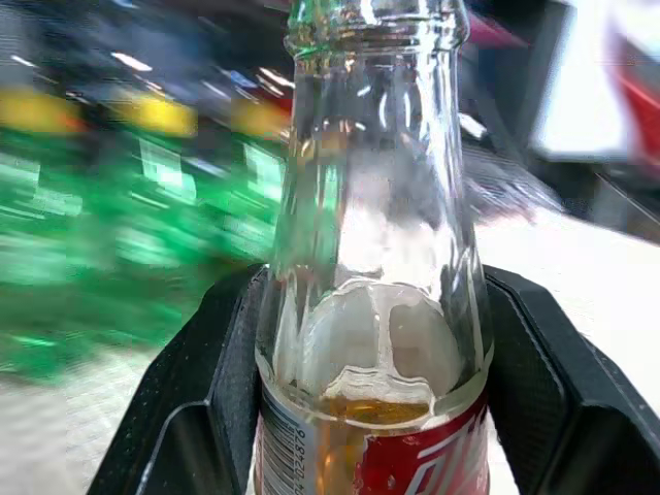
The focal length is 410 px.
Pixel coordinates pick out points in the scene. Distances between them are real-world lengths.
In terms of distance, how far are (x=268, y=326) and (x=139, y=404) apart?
24mm

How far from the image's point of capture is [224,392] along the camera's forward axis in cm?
6.3

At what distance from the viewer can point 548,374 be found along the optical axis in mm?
63

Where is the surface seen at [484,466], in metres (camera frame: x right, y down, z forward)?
(0.028, 0.042, 0.076)

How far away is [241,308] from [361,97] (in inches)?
1.67

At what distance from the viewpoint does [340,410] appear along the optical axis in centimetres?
6.6

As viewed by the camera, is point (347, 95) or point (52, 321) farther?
point (52, 321)

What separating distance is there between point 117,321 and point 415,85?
0.684 feet

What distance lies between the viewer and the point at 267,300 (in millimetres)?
77

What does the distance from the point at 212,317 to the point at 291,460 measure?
0.093 ft

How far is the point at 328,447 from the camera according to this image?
0.067m

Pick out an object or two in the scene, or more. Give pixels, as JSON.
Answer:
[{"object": "glass bottle", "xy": [375, 310]}]

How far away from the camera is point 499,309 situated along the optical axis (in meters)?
0.075

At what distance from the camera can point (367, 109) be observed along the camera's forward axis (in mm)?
71

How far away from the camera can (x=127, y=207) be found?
214mm

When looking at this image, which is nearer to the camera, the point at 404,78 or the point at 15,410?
the point at 404,78

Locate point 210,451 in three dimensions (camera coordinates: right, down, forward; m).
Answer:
(-0.019, 0.032, 0.062)
